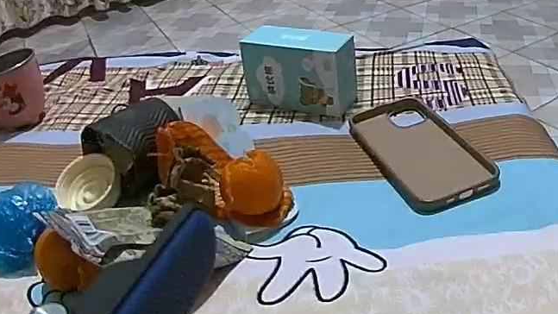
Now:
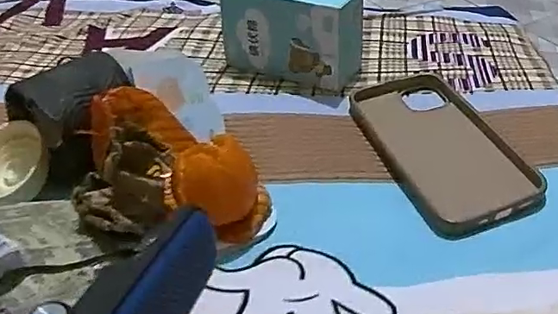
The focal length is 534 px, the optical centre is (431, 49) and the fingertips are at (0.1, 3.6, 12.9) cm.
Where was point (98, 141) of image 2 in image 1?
[163, 161]
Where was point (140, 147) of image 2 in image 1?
[196, 161]
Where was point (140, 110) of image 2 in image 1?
[190, 139]
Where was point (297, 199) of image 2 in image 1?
[311, 195]
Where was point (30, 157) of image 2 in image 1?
[104, 180]
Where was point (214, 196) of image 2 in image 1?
[253, 193]
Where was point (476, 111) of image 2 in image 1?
[448, 123]
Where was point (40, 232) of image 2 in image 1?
[126, 226]
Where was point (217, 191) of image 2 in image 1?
[255, 189]
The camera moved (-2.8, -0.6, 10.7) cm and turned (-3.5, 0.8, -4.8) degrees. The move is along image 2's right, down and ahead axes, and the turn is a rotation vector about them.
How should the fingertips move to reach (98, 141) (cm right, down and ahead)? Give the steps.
Same point in image 1: (163, 161)
Lens distortion: too large to triangulate
Depth by eye ≈ 24.5 cm
Right of the camera ≈ -18.0 cm
Down from the camera ≈ 5.0 cm
From the fingertips = (right, down, depth) - fingertips = (-18.0, 5.0, 24.5) - (0.1, 3.6, 12.9) = (-18.1, 1.4, 11.6) cm
Would closing now pinch that exact spot? no
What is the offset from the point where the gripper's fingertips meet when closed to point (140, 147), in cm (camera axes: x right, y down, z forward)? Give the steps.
Same point in image 1: (196, 161)
Lens distortion: too large to triangulate
Depth by eye ≈ 24.4 cm
Right of the camera ≈ -15.1 cm
Down from the camera ≈ 5.1 cm
From the fingertips = (right, down, depth) - fingertips = (-15.1, 5.1, 24.4) - (0.1, 3.6, 12.9) = (-15.2, 1.5, 11.5) cm
Would closing now pinch that exact spot? no
